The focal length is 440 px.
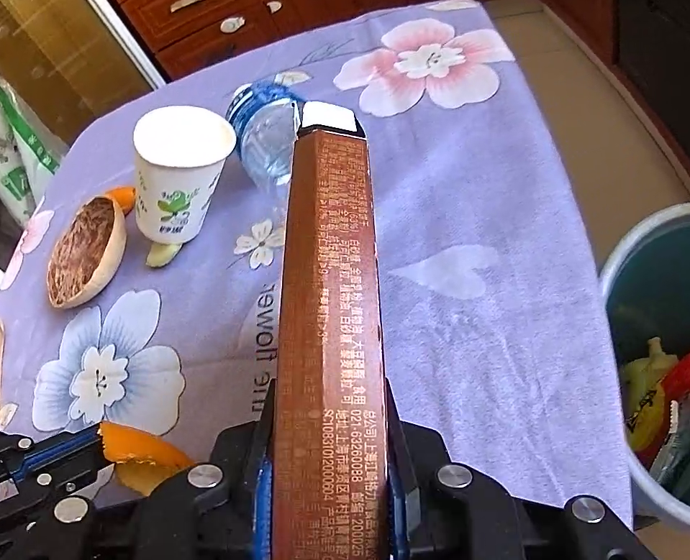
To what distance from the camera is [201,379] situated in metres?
0.251

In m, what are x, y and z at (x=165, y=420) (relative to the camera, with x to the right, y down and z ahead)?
(-0.108, 0.086, 0.243)

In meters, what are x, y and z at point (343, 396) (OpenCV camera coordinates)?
(0.000, 0.024, 0.091)

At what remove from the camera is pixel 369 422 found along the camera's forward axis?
89mm

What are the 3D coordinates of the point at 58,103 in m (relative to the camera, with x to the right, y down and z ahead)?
(-0.756, -0.472, 0.928)

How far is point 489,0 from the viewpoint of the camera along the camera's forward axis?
3.695 feet

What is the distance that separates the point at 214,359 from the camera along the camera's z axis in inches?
10.04

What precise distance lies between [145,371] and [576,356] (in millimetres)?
257

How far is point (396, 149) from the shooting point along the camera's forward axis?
30.0 centimetres

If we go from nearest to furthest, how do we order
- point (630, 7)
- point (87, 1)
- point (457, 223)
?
point (457, 223), point (630, 7), point (87, 1)

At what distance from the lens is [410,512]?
0.239 ft

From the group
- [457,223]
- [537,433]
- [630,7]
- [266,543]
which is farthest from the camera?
[630,7]

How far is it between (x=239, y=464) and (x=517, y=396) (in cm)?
14.7

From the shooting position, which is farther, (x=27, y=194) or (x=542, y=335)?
(x=27, y=194)

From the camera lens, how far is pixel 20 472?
145 millimetres

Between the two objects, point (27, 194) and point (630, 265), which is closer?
point (630, 265)

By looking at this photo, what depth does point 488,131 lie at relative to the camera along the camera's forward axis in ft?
0.925

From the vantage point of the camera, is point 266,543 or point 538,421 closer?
point 266,543

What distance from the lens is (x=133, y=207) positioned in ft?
1.228

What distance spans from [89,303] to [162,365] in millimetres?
121

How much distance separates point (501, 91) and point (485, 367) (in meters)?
0.216

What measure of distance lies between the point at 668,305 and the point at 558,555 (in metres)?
0.377

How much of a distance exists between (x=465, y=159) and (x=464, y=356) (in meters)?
0.136
